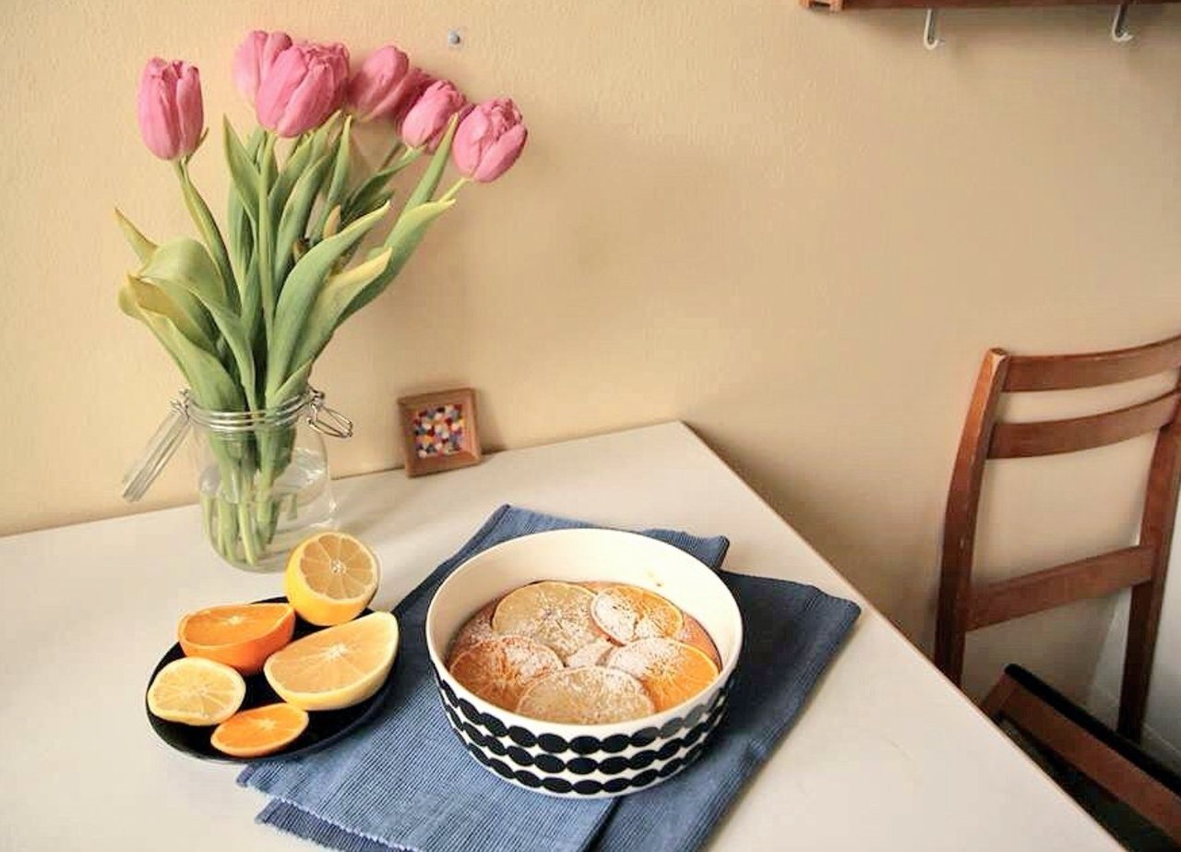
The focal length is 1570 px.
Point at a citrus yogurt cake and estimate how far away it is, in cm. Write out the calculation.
Pixel: (583, 654)
Edge pixels: (449, 649), (718, 656)
Size in pixels = sqrt((718 - 449)^2 + (656 - 649)^2) = 269 px
Physical size ≈ 18.6 cm
Depth = focal length * physical size / size in pixels = 1570 * 18.6 / 269 = 108.6 cm
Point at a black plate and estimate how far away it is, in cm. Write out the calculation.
Pixel: (265, 695)
Edge pixels: (149, 721), (383, 700)
Size in pixels = sqrt((383 - 149)^2 + (721 - 700)^2) = 235 px
Physical size ≈ 15.8 cm
Depth = focal length * physical size / size in pixels = 1570 * 15.8 / 235 = 105.6 cm
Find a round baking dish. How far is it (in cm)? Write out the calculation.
Pixel: (591, 742)
Edge pixels: (431, 659), (733, 669)
Size in pixels = sqrt((733 - 431)^2 + (669 - 659)^2) = 302 px
Physical size ≈ 19.7 cm
Depth = focal length * physical size / size in pixels = 1570 * 19.7 / 302 = 102.4 cm
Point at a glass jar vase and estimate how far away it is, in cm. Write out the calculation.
Pixel: (253, 473)
Edge pixels: (139, 459), (331, 485)
Size in pixels = sqrt((331 - 139)^2 + (485 - 459)^2) = 194 px
Physical size ≈ 15.0 cm
Depth = focal length * physical size / size in pixels = 1570 * 15.0 / 194 = 121.4 cm
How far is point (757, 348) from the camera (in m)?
1.488
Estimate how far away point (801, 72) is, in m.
1.377
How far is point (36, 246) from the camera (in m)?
1.213
